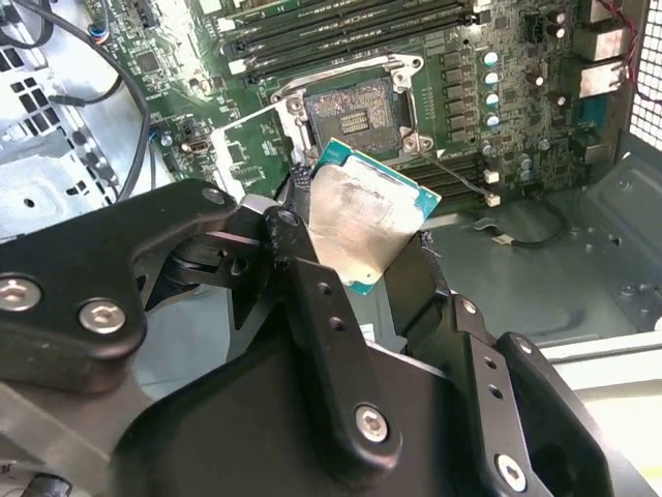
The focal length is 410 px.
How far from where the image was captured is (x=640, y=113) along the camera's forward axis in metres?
0.234

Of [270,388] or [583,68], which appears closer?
[270,388]

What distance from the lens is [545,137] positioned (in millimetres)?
289

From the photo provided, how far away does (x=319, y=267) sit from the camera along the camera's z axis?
0.094m

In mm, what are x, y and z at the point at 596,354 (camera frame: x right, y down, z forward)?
(132, 53, 200)

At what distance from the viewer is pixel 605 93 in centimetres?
25.8

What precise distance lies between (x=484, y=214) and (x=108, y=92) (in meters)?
0.286

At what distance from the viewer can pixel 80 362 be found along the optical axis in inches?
2.19

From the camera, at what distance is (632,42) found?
227 mm

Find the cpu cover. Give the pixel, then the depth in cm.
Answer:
[241, 155], 30.2 cm

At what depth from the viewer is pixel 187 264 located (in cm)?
9.9

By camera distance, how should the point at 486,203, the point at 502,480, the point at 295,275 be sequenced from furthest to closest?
1. the point at 486,203
2. the point at 295,275
3. the point at 502,480

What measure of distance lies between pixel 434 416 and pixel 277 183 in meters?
0.257

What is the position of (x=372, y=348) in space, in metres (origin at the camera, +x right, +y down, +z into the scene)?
(0.009, 0.021, 0.087)

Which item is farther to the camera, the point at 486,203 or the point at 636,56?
the point at 486,203

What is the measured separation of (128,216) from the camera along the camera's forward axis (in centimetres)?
8.2

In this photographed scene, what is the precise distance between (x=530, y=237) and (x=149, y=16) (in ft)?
0.938

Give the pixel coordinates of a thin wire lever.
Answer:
[461, 177]
